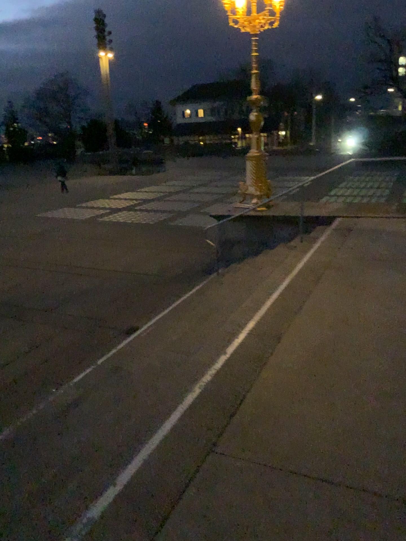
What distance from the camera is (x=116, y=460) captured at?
2312mm

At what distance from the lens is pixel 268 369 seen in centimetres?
293

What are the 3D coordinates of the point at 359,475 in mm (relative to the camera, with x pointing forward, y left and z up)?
(2006, -701, -940)

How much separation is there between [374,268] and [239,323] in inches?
68.5

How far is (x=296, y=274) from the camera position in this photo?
476 cm

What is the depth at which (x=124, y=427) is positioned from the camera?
107 inches

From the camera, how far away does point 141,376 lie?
359 cm

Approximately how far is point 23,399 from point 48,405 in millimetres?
808

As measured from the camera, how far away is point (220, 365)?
119 inches

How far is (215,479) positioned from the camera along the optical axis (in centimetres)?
204

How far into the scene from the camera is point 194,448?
225 centimetres

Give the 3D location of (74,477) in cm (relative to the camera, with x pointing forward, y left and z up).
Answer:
(231, 66, -109)

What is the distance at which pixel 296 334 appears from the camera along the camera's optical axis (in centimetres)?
341

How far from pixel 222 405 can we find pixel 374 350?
118cm

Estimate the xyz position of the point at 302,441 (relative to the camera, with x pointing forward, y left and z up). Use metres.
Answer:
(2.24, -0.50, -0.88)

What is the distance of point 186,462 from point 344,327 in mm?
1799

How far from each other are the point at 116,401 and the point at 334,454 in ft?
5.53
